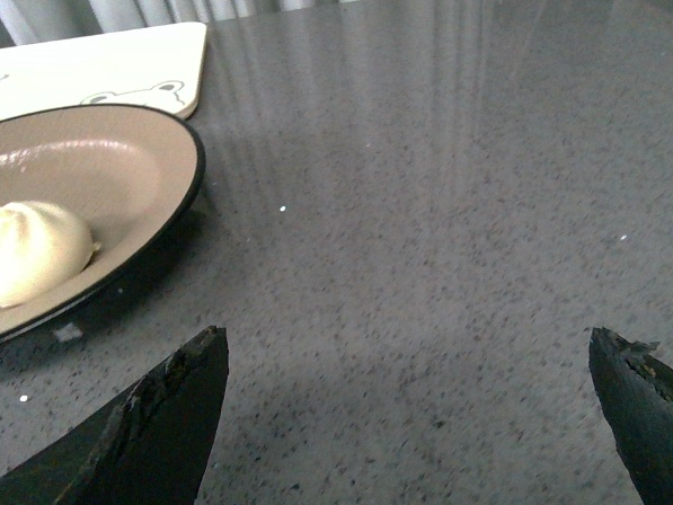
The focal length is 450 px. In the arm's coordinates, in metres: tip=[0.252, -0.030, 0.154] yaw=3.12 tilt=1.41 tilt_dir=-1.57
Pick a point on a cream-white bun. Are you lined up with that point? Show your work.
Cream-white bun: pixel (40, 251)
Going straight down, the gripper lands: below the picture
Gap right in the picture ≈ -0.160 m
Gap up in the picture ≈ 0.089 m
Picture right, in the arm's axes = (cos(yaw), sin(yaw)) = (cos(3.12), sin(3.12)) = (-1.000, 0.022)
Picture up, in the arm's axes = (-sin(yaw), cos(yaw)) = (-0.022, -1.000)
Move = gap right · picture right + gap up · picture up = -0.160 · (-1.000, 0.022) + 0.089 · (-0.022, -1.000) = (0.158, -0.093) m
New position = tip + move = (0.252, -0.030) + (0.158, -0.093) = (0.410, -0.123) m
Length of the move = √(0.158² + (-0.093)²) = 0.183 m
Lined up (within 0.02 m)? 0.183 ≥ 0.02, so no
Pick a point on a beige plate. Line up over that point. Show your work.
Beige plate: pixel (170, 156)
Going straight down, the gripper lands: below the picture
Gap right in the picture ≈ -0.131 m
Gap up in the picture ≈ 0.180 m
Picture right, in the arm's axes = (cos(yaw), sin(yaw)) = (cos(3.12), sin(3.12)) = (-1.000, 0.022)
Picture up, in the arm's axes = (-sin(yaw), cos(yaw)) = (-0.022, -1.000)
Move = gap right · picture right + gap up · picture up = -0.131 · (-1.000, 0.022) + 0.180 · (-0.022, -1.000) = (0.127, -0.183) m
New position = tip + move = (0.252, -0.030) + (0.127, -0.183) = (0.379, -0.213) m
Length of the move = √(0.127² + (-0.183)²) = 0.223 m
Lined up to begin with (within 0.02 m)? 0.223 ≥ 0.02, so no
